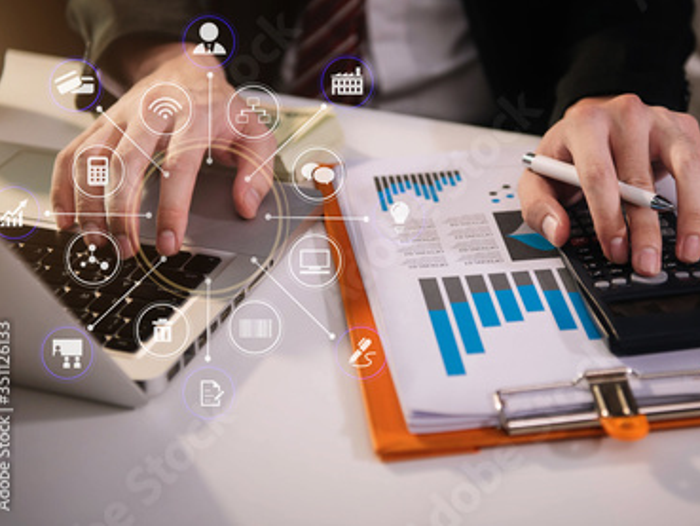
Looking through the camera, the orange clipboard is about 52.5 cm away.
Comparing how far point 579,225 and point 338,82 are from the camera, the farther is point 338,82.
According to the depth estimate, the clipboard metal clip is 53.4 cm from the camera.
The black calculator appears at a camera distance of 58.6 cm.
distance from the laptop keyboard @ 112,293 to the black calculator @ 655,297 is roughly 28.3 cm
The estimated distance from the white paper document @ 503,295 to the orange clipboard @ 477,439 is 9.9 cm.
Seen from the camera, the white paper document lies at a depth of 60.0 cm.
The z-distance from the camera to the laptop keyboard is 57.0 cm.
